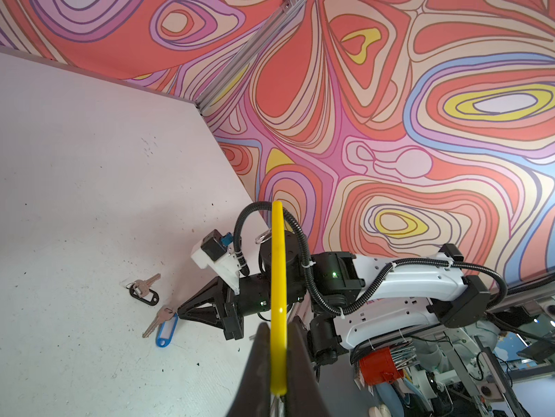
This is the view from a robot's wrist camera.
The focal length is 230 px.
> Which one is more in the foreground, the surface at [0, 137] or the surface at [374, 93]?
surface at [0, 137]
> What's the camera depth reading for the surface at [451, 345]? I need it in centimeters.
74.0
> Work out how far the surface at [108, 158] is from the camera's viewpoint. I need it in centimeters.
44.3
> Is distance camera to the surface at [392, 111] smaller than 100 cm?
yes
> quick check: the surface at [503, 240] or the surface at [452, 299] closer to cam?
surface at [452, 299]
